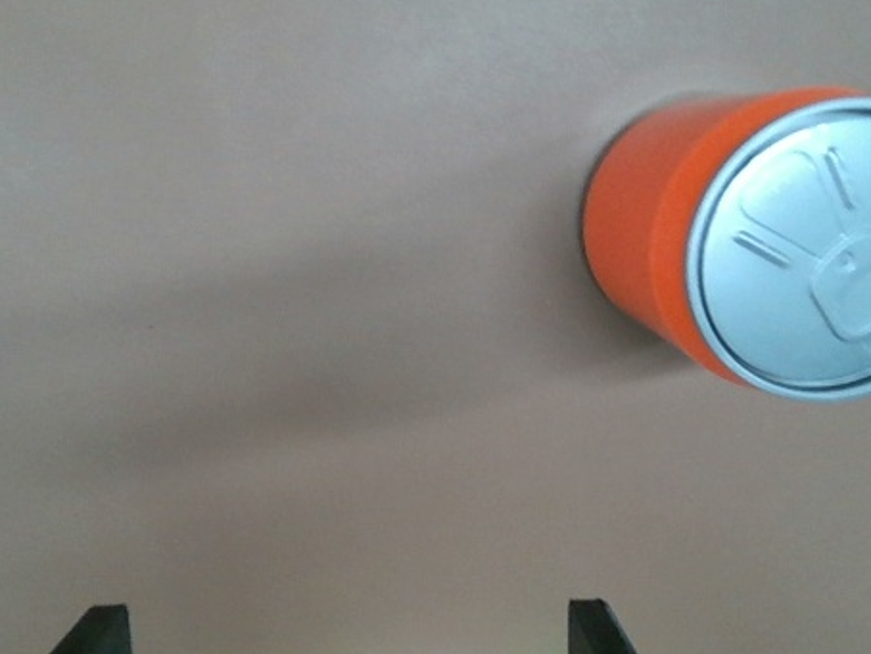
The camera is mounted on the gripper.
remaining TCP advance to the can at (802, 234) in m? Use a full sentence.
Moving straight along its axis, the tool tip reaches the level of the can at (802, 234) after 0.240 m.

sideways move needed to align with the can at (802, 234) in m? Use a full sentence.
The sideways correction needed to align the end effector with the can at (802, 234) is 0.228 m right.

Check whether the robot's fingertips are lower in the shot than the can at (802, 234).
Yes.

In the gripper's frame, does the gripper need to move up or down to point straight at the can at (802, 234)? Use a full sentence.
In gripper coordinates, pointing straight at the can at (802, 234) requires the gripper to move up.

